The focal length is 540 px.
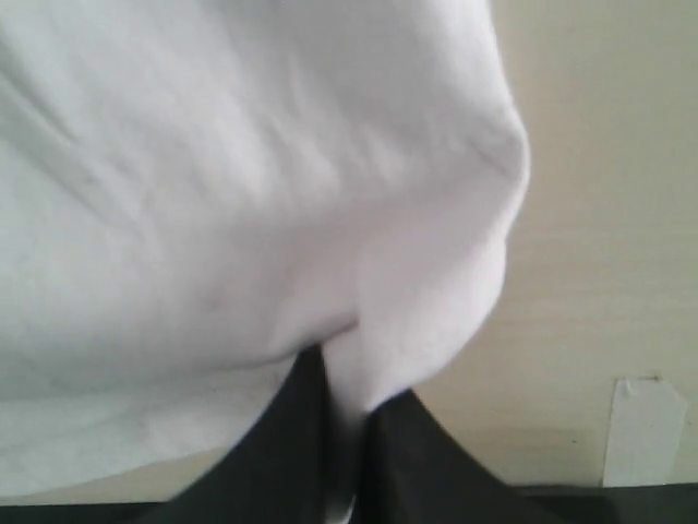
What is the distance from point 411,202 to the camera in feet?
0.367

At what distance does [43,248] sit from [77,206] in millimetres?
16

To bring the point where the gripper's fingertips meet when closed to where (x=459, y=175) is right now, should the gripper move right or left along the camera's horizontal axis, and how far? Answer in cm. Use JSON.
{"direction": "right", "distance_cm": 2.3}

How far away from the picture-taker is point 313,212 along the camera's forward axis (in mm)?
114

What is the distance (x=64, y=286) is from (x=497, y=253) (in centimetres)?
10.0

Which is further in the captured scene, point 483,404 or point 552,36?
point 483,404

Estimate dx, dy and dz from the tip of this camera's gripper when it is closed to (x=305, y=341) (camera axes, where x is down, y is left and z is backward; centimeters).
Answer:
(-0.7, 0.9, -1.0)

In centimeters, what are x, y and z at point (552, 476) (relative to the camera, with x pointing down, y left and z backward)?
(7.8, -6.7, -17.8)

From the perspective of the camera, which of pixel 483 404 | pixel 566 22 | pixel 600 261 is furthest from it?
pixel 483 404

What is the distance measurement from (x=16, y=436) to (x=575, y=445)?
175 millimetres

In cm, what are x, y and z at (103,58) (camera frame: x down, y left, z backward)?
(-3.2, 4.4, -9.7)

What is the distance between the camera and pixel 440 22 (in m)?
0.090

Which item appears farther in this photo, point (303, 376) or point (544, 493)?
point (544, 493)

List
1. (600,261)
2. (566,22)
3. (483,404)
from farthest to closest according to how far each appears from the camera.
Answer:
(483,404), (600,261), (566,22)

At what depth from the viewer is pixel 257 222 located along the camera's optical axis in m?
0.116

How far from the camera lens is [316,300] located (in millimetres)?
125

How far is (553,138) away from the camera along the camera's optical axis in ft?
0.340

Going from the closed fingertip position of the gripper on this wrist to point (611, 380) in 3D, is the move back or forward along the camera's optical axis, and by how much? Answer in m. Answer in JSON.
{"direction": "forward", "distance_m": 0.026}

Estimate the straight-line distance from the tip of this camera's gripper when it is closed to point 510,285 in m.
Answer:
0.045

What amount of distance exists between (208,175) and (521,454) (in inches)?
5.18

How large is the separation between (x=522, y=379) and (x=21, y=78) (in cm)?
13.7

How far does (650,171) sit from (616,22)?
0.105 ft

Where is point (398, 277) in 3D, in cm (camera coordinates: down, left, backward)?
(0.8, -1.1, -11.7)

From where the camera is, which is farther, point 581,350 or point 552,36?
point 581,350

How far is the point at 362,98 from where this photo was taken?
0.099 m

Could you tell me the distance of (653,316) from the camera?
0.430 ft

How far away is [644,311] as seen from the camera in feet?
0.427
